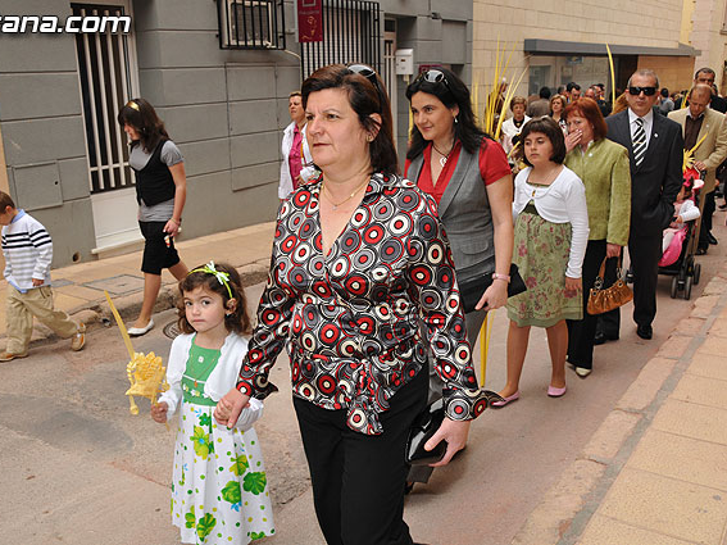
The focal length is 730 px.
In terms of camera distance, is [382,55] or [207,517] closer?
[207,517]

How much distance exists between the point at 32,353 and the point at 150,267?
113cm

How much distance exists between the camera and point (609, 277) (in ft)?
17.3

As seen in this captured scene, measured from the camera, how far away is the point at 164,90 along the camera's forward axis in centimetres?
855

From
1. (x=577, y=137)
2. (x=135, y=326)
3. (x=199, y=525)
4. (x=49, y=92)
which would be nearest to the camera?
(x=199, y=525)

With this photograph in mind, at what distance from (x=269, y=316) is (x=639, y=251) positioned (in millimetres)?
4124

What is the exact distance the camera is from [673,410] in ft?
14.4

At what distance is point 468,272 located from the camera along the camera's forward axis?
3.56 meters

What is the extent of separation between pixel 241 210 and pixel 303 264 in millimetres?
7951

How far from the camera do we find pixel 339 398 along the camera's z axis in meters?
2.29

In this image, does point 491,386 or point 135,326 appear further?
point 135,326

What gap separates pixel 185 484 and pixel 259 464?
325mm

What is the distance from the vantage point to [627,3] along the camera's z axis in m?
23.6

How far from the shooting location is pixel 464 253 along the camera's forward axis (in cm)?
356

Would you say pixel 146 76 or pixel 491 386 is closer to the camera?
pixel 491 386

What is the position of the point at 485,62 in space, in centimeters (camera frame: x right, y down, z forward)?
(267, -461, 1601)

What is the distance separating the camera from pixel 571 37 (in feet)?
65.5

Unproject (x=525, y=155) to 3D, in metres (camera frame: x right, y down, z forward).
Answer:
(0.99, -0.72, 4.48)

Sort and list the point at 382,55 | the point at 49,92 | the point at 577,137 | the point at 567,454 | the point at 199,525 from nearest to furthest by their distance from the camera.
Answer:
the point at 199,525
the point at 567,454
the point at 577,137
the point at 49,92
the point at 382,55

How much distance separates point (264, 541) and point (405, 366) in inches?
59.5

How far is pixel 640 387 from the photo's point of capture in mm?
4769

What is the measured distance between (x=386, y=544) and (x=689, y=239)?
237 inches

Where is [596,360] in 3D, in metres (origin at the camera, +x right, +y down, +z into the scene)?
(1.78, 0.67, 5.58)
